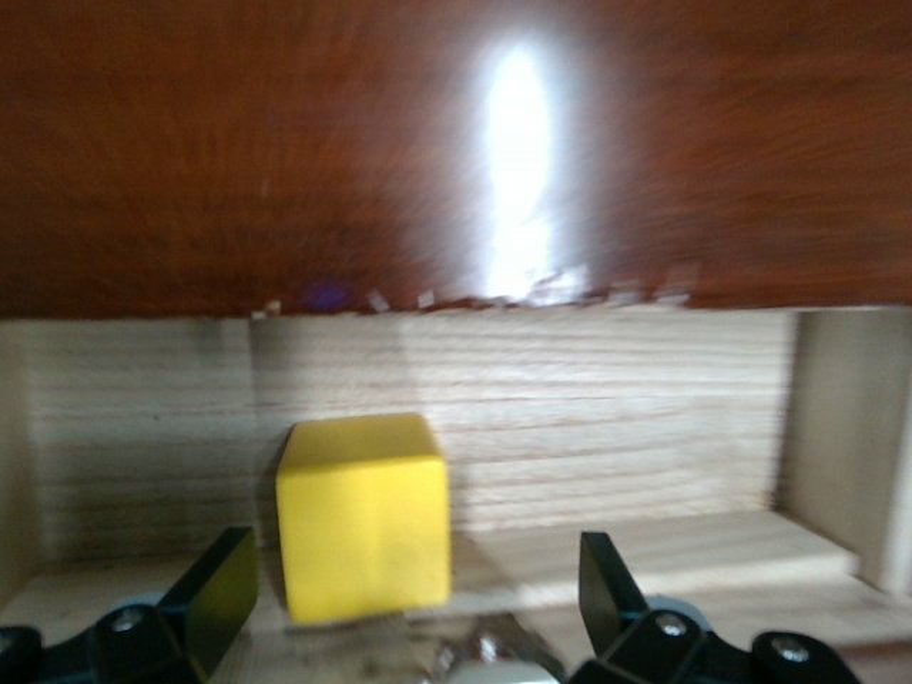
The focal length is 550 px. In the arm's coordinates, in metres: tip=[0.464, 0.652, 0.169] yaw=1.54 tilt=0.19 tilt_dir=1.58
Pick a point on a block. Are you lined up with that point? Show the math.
Block: at (365, 513)
Going straight down, the gripper lands at: (420, 535)
Error right in the image ≈ -0.017 m
Error up in the image ≈ 0.009 m
Image right, in the arm's axes = (cos(yaw), sin(yaw)) = (cos(1.54), sin(1.54)) = (0.031, 1.000)
Image up, in the arm's axes = (-sin(yaw), cos(yaw)) = (-1.000, 0.031)
Move = error right × image right + error up × image up = -0.017 × (0.031, 1.000) + 0.009 × (-1.000, 0.031) = (-0.010, -0.017) m
New position = tip + move = (0.464, 0.652) + (-0.010, -0.017) = (0.454, 0.635) m
Length of the move = √((-0.010)² + (-0.017)²) = 0.01972 m
Lined up (within 0.02 m)? 0.01972 < 0.02, so yes
